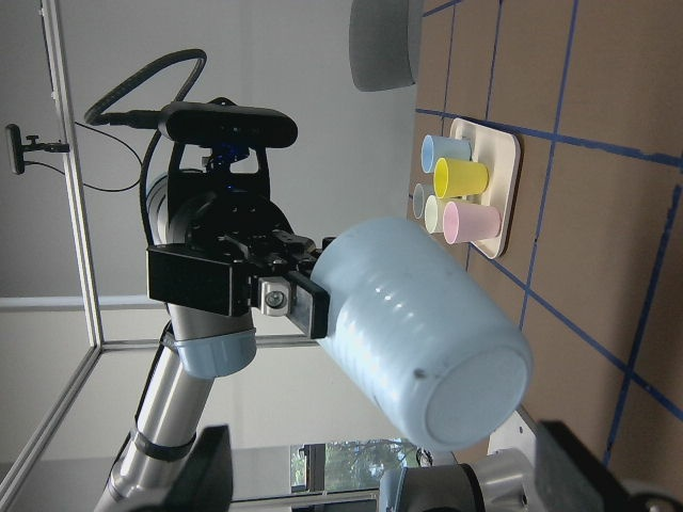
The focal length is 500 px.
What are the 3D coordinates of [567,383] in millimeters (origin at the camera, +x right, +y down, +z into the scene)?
(311, 178, 691)

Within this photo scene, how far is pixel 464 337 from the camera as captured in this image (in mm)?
208

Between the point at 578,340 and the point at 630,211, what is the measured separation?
191mm

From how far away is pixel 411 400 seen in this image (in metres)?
0.21

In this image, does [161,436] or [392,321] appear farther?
[161,436]

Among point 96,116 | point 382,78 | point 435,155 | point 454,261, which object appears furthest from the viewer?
point 382,78

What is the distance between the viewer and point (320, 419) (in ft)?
8.53

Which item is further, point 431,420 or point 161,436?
point 161,436

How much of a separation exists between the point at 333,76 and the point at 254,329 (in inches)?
71.66

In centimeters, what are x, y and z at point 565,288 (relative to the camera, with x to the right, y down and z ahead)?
(30.9, 4.5, 69.3)

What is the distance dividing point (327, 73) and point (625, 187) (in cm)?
170.6

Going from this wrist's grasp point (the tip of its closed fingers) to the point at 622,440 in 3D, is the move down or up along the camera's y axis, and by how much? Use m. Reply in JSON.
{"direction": "down", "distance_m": 0.159}

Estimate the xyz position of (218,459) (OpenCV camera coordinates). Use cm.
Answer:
(-3.3, 5.4, 13.2)

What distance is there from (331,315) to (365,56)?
1.89 meters

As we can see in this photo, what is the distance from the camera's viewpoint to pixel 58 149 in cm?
127.9

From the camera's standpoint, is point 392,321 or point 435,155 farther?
point 435,155

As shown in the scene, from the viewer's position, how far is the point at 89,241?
1385 millimetres

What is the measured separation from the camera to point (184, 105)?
320 mm

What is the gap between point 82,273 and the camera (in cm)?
139.6

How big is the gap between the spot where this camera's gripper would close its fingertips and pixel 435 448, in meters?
0.08

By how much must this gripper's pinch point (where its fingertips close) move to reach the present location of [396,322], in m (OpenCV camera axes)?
(0.011, -0.028, 0.057)

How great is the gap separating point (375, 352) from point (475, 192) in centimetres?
76.4

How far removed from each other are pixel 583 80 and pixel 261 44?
64.97 inches

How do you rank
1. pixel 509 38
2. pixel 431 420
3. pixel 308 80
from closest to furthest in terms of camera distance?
pixel 431 420
pixel 509 38
pixel 308 80

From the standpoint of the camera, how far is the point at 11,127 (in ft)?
3.96

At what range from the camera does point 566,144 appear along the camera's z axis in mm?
684

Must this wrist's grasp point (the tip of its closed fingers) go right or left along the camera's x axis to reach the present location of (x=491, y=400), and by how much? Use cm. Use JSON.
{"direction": "right", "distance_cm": 5.6}
